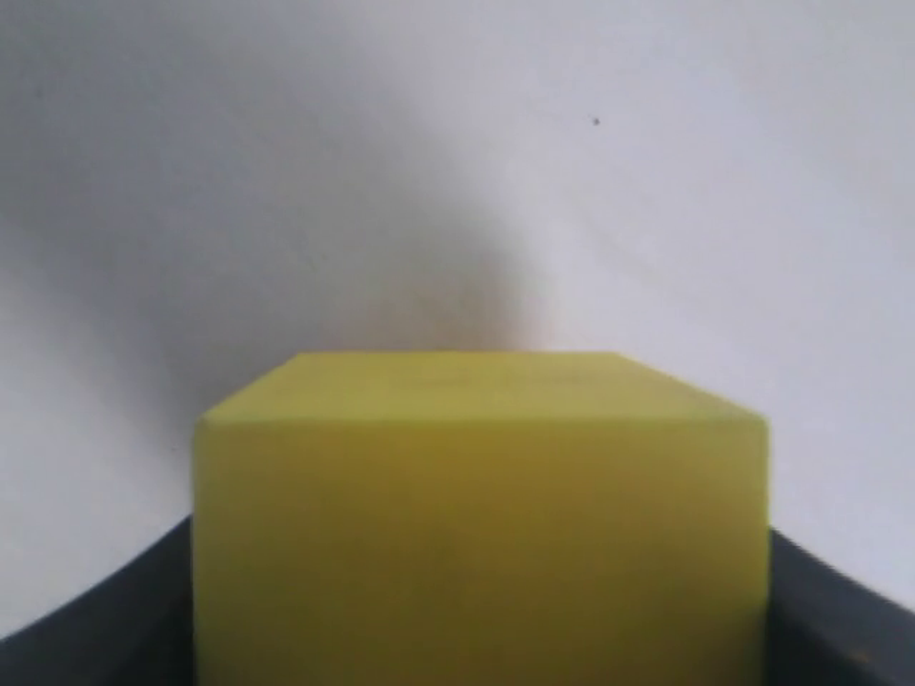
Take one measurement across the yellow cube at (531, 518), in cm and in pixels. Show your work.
True size ≈ 5.8 cm
Endpoints: (195, 518), (768, 518)
Size in pixels = 768 − 195 = 573 px
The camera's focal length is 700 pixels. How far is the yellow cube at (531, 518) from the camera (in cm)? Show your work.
Distance from the camera = focal length × true size ÷ size in pixels = 700 × 5.8 ÷ 573 = 7.1 cm
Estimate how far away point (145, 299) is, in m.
0.145
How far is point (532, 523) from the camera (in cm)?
7.1
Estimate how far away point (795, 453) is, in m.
0.154
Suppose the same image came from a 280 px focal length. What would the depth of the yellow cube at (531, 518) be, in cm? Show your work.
Distance from the camera = focal length × true size ÷ size in pixels = 280 × 5.8 ÷ 573 = 2.8 cm
